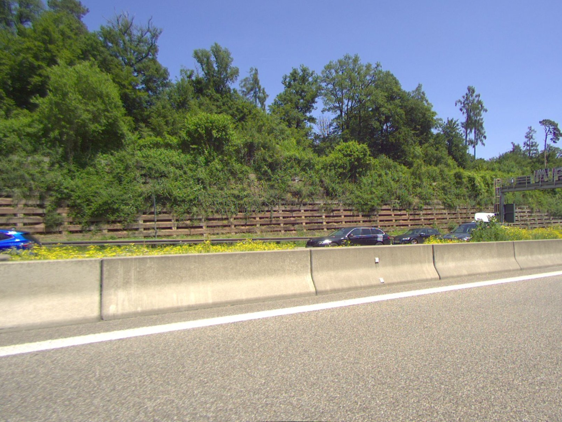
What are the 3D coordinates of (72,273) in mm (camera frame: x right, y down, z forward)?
(-2844, 818, 4879)

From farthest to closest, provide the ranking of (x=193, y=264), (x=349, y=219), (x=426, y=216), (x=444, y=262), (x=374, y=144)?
(x=374, y=144) > (x=426, y=216) > (x=349, y=219) > (x=444, y=262) > (x=193, y=264)

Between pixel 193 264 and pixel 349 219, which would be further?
pixel 349 219

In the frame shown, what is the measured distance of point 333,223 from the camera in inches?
1377

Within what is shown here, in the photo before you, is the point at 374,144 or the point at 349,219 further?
the point at 374,144

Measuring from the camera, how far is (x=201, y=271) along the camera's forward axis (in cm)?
571

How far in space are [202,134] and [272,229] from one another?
397 inches

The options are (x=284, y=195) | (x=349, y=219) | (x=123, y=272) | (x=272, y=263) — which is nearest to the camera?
(x=123, y=272)

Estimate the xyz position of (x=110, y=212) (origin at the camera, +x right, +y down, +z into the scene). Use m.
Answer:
(-12.39, 0.08, 25.87)

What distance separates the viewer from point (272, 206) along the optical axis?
1266 inches

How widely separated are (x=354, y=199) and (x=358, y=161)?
417 cm

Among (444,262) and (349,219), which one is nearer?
(444,262)

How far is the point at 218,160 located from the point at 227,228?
5863mm

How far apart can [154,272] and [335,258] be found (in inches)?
134

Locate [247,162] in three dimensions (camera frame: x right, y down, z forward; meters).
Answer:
(-3.08, -4.38, 32.78)

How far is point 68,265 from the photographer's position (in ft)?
16.0

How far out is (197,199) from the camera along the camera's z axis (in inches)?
1141

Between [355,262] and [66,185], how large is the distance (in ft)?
79.2

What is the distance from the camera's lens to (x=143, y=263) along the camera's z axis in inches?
209

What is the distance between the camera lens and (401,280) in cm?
752

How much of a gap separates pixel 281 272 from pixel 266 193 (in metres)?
25.9

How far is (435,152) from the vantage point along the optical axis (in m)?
71.7

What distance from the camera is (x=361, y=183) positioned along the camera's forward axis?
1489 inches
